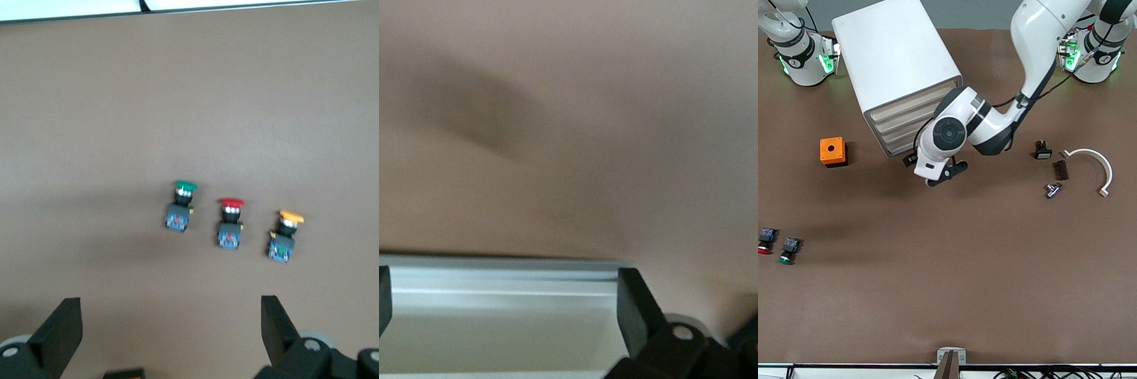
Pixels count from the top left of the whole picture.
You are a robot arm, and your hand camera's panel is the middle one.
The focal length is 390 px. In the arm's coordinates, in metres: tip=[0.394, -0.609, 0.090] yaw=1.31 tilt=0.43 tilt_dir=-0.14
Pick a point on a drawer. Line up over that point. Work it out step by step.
Drawer: at (430, 315)
Going straight down, the gripper lands at: (502, 164)
Gap right in the picture ≈ -0.057 m
Gap up in the picture ≈ -0.107 m
Picture right, in the arm's axes = (cos(yaw), sin(yaw)) = (cos(1.31), sin(1.31)) = (0.258, 0.966)
Picture up, in the arm's axes = (-sin(yaw), cos(yaw)) = (-0.966, 0.258)
Move = gap right · picture right + gap up · picture up = -0.057 · (0.258, 0.966) + (-0.107) · (-0.966, 0.258) = (0.089, -0.083) m
New position = tip + move = (0.394, -0.609) + (0.089, -0.083) = (0.483, -0.692) m
Distance to move = √(0.089² + (-0.083)²) = 0.122 m
Lined up before the move (within 0.02 m)? 0.122 ≥ 0.02, so no
